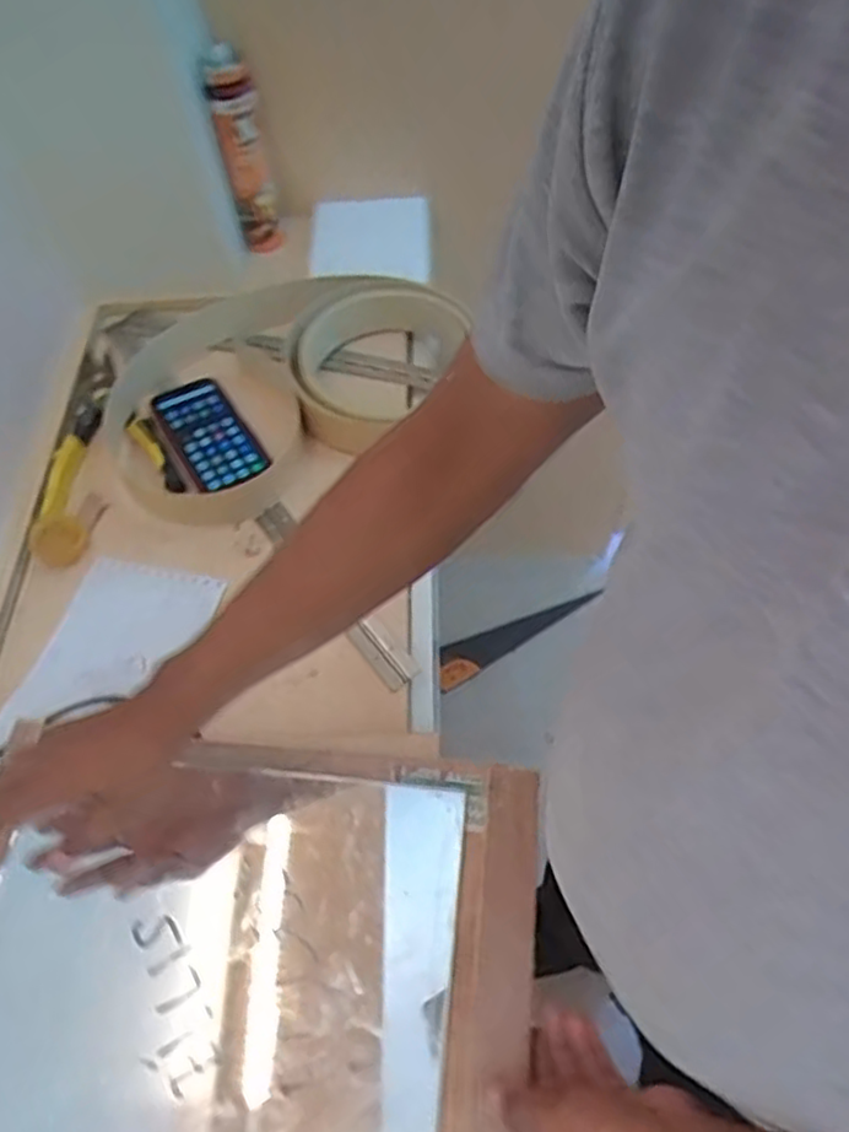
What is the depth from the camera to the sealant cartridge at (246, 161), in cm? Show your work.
Opposite edges: (215, 43), (273, 250)
Actual size across the line of sight: about 23.8 cm
Size in the image = sqrt((273 - 215)^2 + (250 - 43)^2) = 215 px
Focal length: about 780 px
Depth = focal length * actual size / size in the image = 780 * 23.8 / 215 = 86.3 cm
